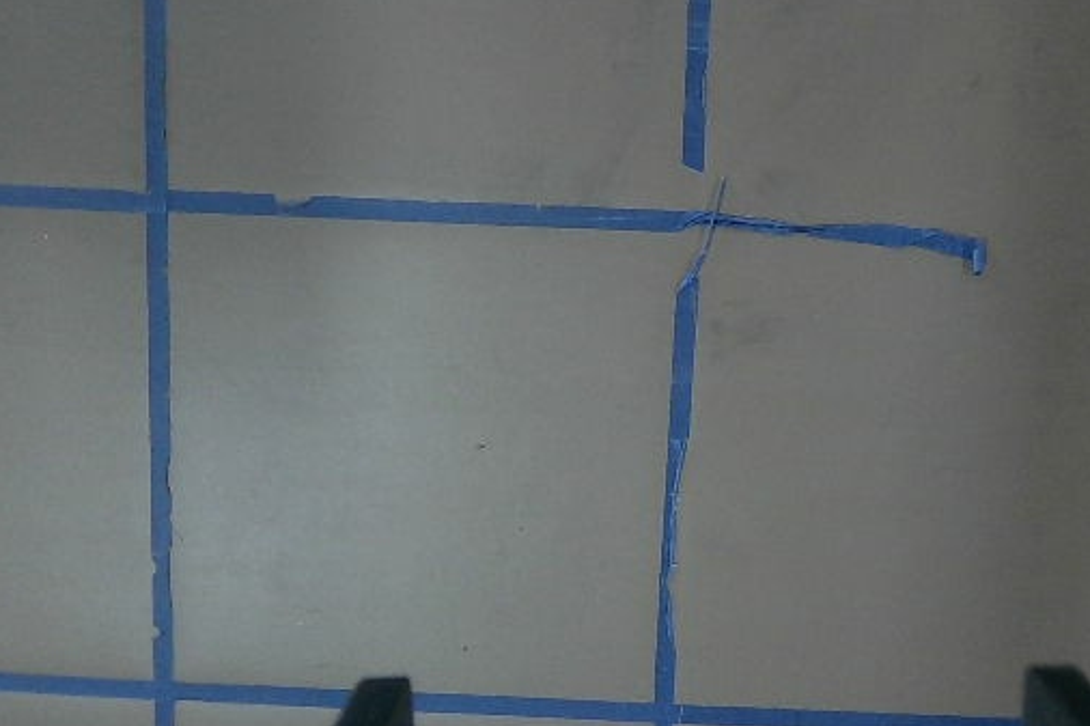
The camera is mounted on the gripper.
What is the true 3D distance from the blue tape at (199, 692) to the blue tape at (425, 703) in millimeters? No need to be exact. 111 mm
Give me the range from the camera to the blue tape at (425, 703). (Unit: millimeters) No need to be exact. 487 mm
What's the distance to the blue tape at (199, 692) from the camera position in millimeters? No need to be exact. 487 mm
